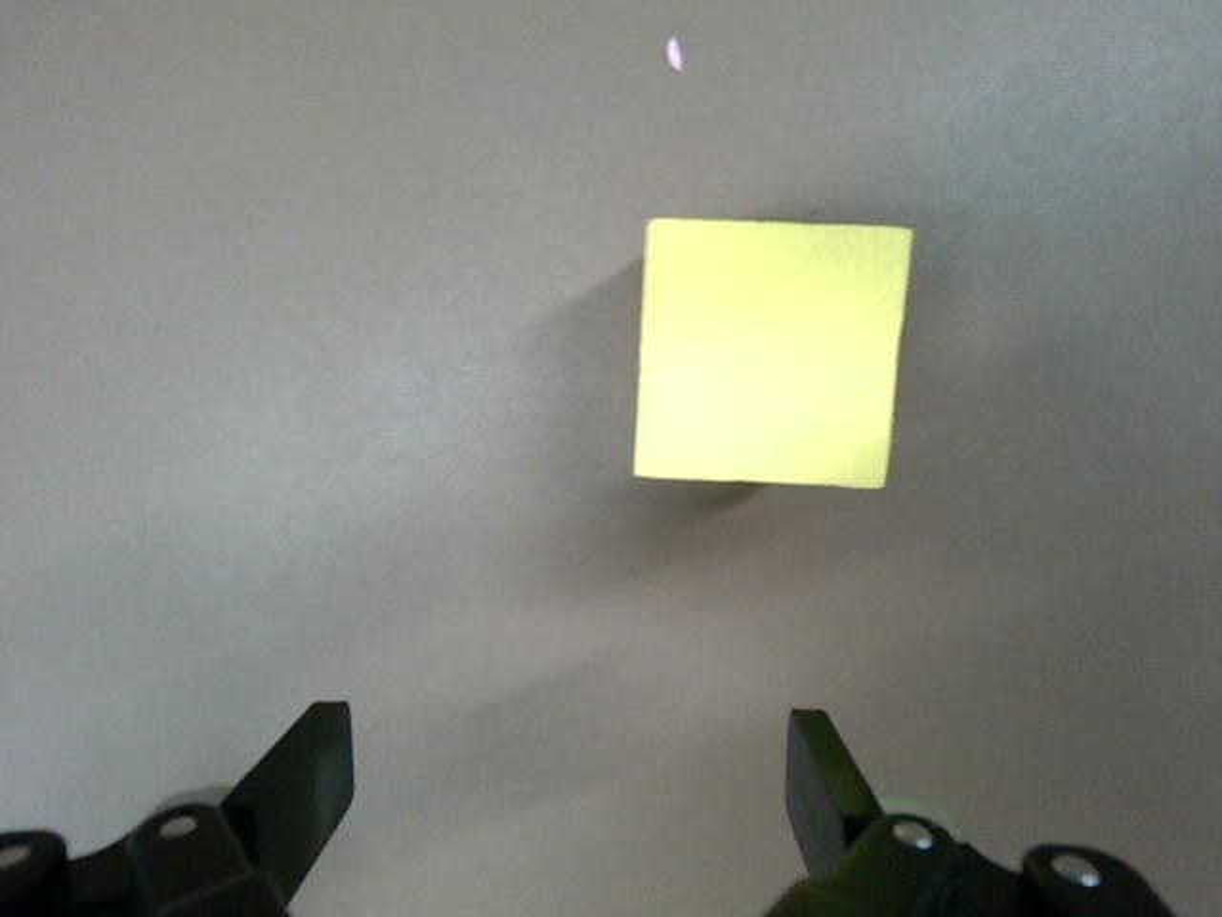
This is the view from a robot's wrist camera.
(1) What's the minimum gripper opening that fits around the yellow block?
1. 59 millimetres
2. 110 millimetres
Solution: 1
